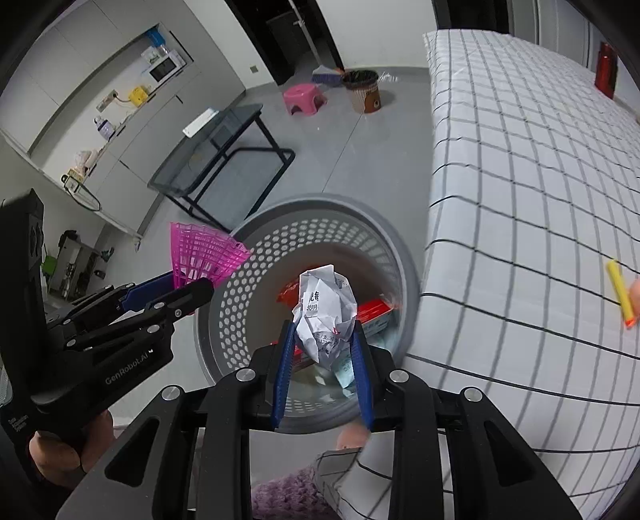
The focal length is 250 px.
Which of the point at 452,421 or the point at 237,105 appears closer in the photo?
the point at 452,421

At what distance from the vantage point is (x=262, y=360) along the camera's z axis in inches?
3.52

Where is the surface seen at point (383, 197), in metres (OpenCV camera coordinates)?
(0.300, -0.364, 1.120)

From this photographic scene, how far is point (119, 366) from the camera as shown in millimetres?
72

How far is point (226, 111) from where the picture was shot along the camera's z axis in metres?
1.27

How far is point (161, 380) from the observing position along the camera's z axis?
113.4 centimetres

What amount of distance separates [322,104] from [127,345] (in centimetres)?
210.2

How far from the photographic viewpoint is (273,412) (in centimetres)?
6.6

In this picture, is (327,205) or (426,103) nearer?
(327,205)

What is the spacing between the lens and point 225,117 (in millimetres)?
1217

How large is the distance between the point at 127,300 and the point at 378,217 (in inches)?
9.31

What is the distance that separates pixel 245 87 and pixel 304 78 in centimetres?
80.4

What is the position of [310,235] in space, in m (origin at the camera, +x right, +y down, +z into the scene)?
(-0.016, -0.053, 0.348)

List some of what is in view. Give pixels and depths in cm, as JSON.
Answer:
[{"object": "crumpled white paper ball", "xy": [325, 308], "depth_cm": 11.7}, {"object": "shuttlecock", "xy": [202, 255], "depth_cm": 16.9}, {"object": "basket", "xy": [404, 255], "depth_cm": 21.7}]

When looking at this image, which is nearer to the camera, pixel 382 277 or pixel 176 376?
pixel 382 277

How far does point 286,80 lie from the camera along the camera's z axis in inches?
84.97

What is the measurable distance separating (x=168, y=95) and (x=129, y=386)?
2655 mm

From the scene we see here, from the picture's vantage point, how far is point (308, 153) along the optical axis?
143.6cm
